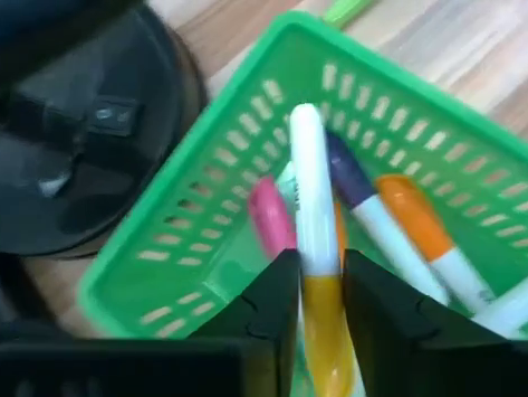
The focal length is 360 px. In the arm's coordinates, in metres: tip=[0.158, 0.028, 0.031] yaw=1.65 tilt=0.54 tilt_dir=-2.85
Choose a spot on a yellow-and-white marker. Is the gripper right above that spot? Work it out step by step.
Yellow-and-white marker: at (310, 213)
Spot straight below the gripper: (322, 268)
Gap right in the image ≈ -0.002 m
Gap up in the image ≈ 0.015 m
Image right, in the arm's axes = (cos(yaw), sin(yaw)) = (cos(1.65), sin(1.65)) = (-0.079, 0.997)
Image up, in the arm's axes = (-sin(yaw), cos(yaw)) = (-0.997, -0.079)
Move = gap right × image right + gap up × image up = -0.002 × (-0.079, 0.997) + 0.015 × (-0.997, -0.079) = (-0.015, -0.003) m
Goal = tip + move = (0.158, 0.028) + (-0.015, -0.003) = (0.143, 0.025) m
Length of the move = √((-0.015)² + (-0.003)²) = 0.015 m
Lined up (within 0.02 m)? 0.015 < 0.02, so yes
